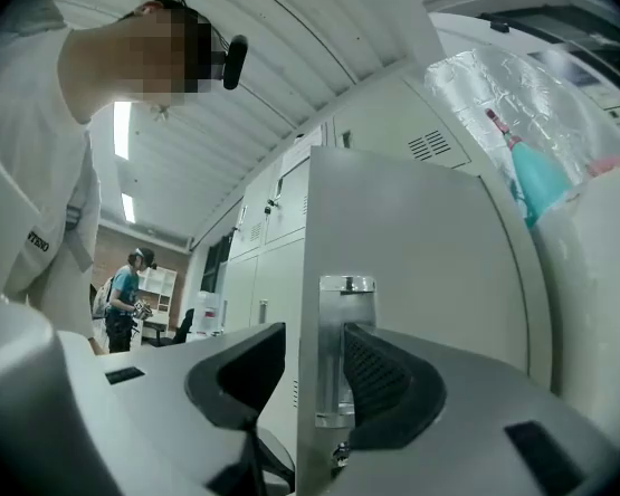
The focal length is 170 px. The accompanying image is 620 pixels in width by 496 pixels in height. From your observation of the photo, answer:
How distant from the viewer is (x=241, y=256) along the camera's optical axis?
2.060 feet

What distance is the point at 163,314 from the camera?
3.305 meters

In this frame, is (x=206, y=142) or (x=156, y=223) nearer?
(x=206, y=142)

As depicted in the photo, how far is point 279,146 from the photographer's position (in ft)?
5.368

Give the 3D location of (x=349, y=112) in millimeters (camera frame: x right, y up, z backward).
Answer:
(121, 423, -431)

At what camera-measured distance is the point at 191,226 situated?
3.391 m

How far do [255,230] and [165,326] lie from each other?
472.7 cm

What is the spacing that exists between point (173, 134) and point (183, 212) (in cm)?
188.5

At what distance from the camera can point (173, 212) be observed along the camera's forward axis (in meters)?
2.856

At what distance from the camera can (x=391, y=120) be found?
0.310 meters

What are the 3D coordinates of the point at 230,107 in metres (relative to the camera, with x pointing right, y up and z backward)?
(-0.758, 1.317, -1.225)

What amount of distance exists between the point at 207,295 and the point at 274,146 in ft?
5.863

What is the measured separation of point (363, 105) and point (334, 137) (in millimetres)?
137

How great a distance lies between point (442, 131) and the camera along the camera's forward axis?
22.0 centimetres

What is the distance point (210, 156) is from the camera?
5.764 ft

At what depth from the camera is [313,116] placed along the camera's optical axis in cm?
133.7

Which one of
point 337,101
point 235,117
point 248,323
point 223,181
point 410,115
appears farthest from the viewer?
point 223,181

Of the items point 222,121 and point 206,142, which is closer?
point 222,121

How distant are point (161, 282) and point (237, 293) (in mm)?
4592

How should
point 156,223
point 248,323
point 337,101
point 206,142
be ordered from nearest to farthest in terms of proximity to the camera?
point 248,323
point 337,101
point 206,142
point 156,223

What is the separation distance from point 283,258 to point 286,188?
251 millimetres

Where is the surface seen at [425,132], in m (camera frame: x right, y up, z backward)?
(0.221, 0.221, -0.246)

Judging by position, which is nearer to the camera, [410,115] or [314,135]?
[410,115]
